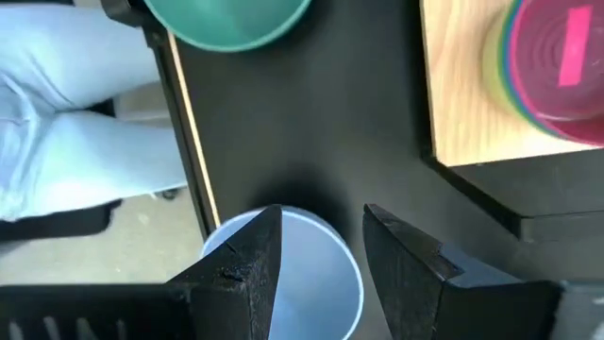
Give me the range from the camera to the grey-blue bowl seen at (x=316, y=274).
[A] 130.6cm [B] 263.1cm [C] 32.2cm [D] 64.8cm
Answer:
C
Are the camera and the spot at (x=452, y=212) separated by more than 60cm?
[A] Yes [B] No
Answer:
B
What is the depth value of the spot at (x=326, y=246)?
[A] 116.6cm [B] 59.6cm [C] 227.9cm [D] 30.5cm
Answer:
D
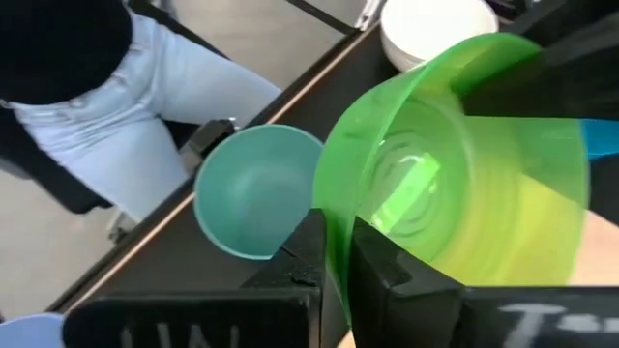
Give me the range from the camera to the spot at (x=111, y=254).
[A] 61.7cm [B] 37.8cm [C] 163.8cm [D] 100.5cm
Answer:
B
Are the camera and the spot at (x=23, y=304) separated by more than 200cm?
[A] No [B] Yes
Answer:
A
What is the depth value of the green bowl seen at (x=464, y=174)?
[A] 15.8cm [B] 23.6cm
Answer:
A
